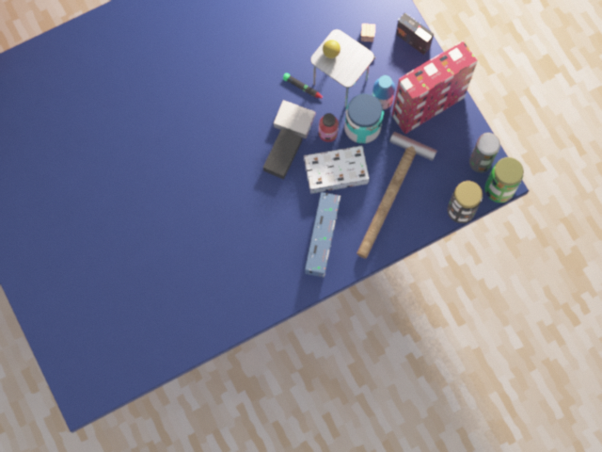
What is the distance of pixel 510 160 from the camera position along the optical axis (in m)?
2.561

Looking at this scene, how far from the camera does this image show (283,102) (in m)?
2.719

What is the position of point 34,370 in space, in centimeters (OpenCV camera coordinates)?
(-75.6, 40.9, 324.8)

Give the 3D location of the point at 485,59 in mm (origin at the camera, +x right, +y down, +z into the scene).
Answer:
(565, -507, 3501)

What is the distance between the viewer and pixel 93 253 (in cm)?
264.8

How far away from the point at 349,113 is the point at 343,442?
1.032 metres

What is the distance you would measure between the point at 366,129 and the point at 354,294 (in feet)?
2.609

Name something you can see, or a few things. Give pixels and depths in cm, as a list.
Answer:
- jar [363, 118]: 261.6 cm

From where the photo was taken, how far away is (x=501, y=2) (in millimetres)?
3553

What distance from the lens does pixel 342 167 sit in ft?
8.746

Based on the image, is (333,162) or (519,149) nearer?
(333,162)

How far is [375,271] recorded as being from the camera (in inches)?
103.86

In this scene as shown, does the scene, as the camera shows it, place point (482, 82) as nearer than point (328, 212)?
No

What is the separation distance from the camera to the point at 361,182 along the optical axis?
8.768ft

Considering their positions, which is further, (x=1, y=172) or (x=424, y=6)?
(x=424, y=6)

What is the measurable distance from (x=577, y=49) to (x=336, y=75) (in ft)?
3.916

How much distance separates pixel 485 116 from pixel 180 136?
3.672 feet

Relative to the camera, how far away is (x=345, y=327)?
10.758ft
